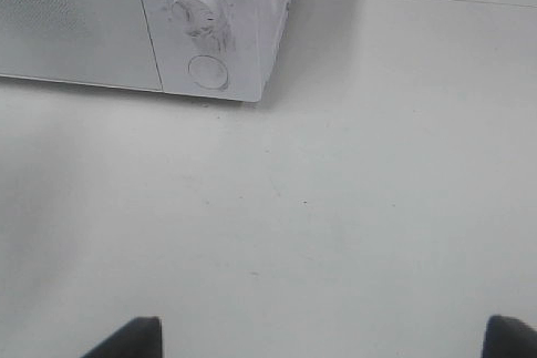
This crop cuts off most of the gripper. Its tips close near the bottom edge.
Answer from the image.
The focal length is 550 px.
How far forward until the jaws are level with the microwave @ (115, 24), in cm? 39.9 cm
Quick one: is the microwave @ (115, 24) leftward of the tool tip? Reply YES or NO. YES
